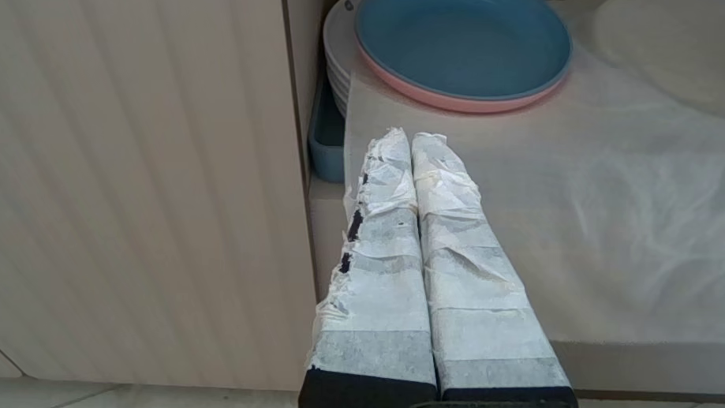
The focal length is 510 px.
lens-to-cloth at 611,223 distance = 41.8 cm
the blue plate at 465,37 distance from lens = 46.7 cm
farther from camera (the spot at pixel 211,225 vs the spot at pixel 229,330) = The spot at pixel 229,330
the spot at pixel 578,117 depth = 40.8 cm
the spot at pixel 85,103 vs the spot at pixel 604,84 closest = The spot at pixel 85,103
the spot at pixel 505,201 z-depth = 40.7 cm
distance from the cloth at 611,223 to the blue plate at 465,37 = 20.9 cm
distance camera to the spot at pixel 644,96 = 42.1 cm
